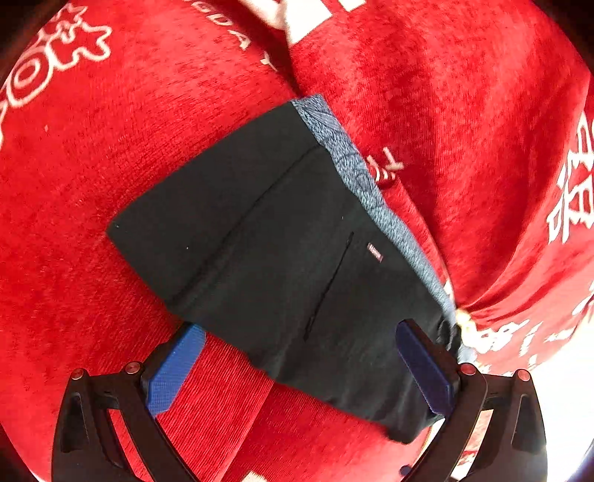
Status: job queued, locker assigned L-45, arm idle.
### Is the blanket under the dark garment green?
No, it's red.

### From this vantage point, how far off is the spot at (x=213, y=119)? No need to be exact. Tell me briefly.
The spot at (x=213, y=119) has a depth from the camera of 156 millimeters.

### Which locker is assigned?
L-45

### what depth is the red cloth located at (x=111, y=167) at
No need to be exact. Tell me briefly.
The red cloth located at (x=111, y=167) appears at a camera distance of 105 millimeters.

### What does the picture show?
A folded black cloth item with a patterned grey-blue edge lies on a red fabric with white lettering, between two gripper fingers with blue pads.

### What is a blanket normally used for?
Keeping warm, often in bed.

